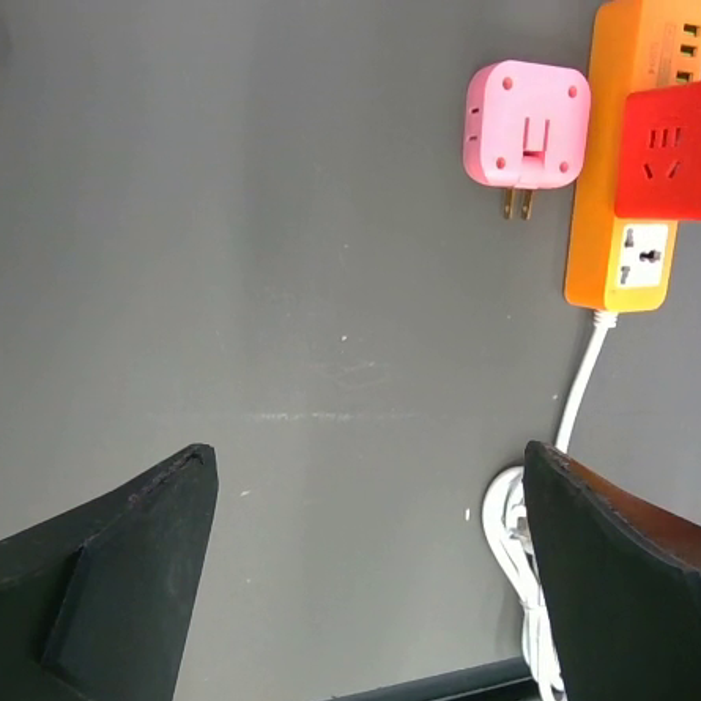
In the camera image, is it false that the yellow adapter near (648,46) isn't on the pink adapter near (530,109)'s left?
no
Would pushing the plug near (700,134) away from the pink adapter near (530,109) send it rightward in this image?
yes
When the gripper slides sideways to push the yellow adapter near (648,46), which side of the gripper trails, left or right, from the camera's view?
left
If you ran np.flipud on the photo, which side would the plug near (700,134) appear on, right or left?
right
